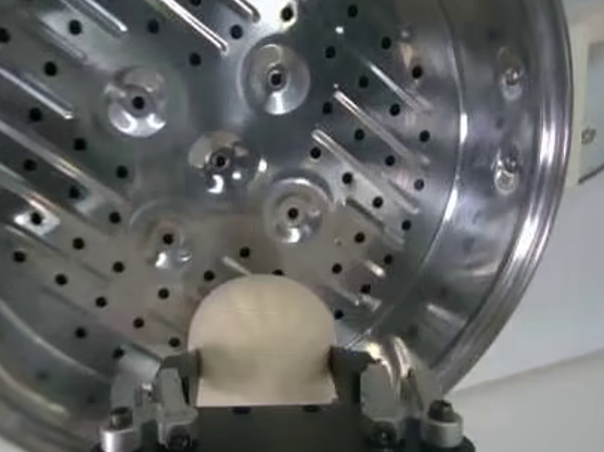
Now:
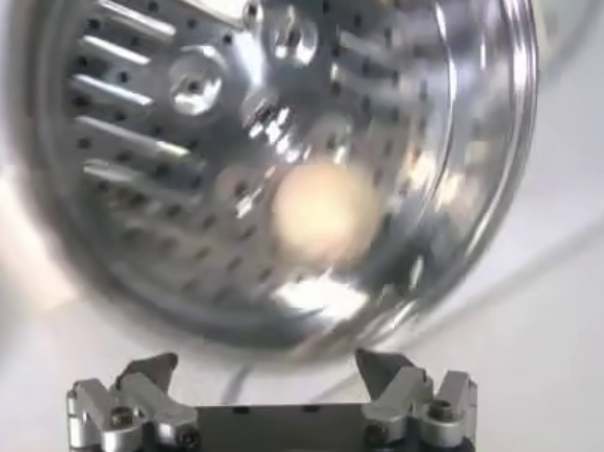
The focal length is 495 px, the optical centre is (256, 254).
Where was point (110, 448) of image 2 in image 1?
on the gripper
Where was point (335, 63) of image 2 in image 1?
[322, 121]
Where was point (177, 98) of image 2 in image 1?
[114, 111]
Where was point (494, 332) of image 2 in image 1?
hidden
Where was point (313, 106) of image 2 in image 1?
[283, 163]
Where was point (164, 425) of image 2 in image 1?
on the gripper
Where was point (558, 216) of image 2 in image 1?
[540, 338]
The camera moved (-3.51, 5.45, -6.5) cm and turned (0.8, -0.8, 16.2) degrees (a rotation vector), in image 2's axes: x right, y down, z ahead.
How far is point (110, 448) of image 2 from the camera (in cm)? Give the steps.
Same point in image 1: it moves with the camera, so can't triangulate
Depth: about 14.1 cm
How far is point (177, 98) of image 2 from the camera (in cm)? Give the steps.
Same point in image 1: (114, 111)
Lens distortion: small
With the camera's turn undone = (114, 111) rotated by (-0.8, 0.8, -16.2) degrees = (89, 163)
Shift in x = 89 - 177 = -88 px
Pixels from centre = 89 - 256 = -167 px
Depth = (focal length * move right - pixels from centre * move ahead) / shift = (495 * (-3.51) - (-167) * (-6.5)) / (-88) = (-1737.45 - 1085.5) / (-88) = -2822.95 / (-88) = 32.1 cm
